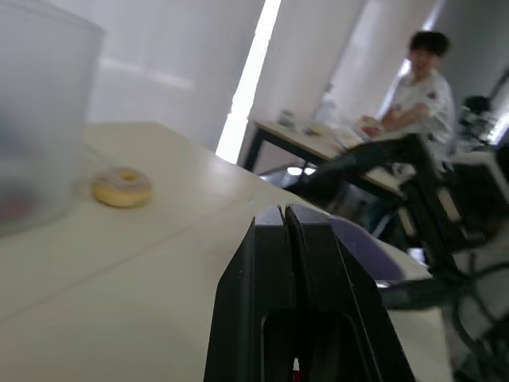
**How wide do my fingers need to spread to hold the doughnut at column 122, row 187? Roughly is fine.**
9 cm, roughly.

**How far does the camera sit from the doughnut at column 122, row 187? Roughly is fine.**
That's 44 cm.

